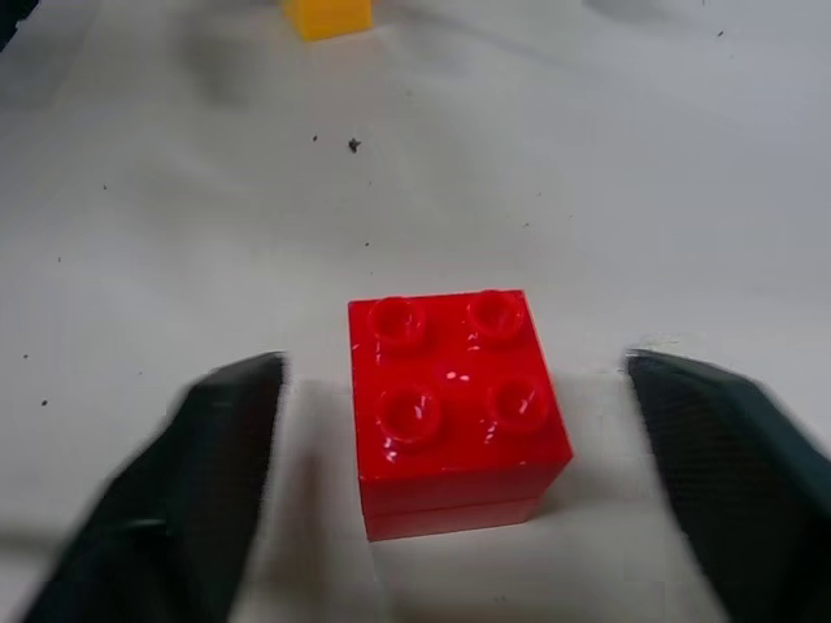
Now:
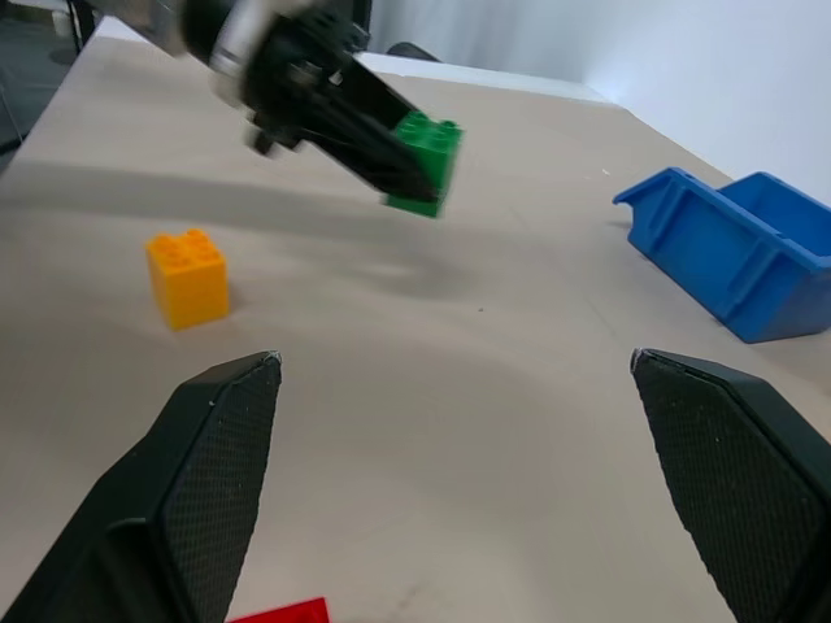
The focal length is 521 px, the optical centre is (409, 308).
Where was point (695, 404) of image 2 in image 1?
on the gripper
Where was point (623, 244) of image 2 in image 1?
out of view
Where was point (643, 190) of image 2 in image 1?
out of view
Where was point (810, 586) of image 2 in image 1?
on the gripper
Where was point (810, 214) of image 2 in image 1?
out of view
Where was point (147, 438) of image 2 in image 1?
on the gripper
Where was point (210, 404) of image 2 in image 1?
on the gripper
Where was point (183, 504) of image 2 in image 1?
on the gripper
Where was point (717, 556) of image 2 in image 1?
on the gripper
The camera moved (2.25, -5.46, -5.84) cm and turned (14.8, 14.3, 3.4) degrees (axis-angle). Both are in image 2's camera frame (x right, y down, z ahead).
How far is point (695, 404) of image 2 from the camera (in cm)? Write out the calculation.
Same point in image 1: it moves with the camera, so can't triangulate
Depth ≈ 8.1 cm
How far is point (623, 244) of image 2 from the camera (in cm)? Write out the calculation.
Same point in image 1: out of view, so can't triangulate
Depth ≈ 47.0 cm
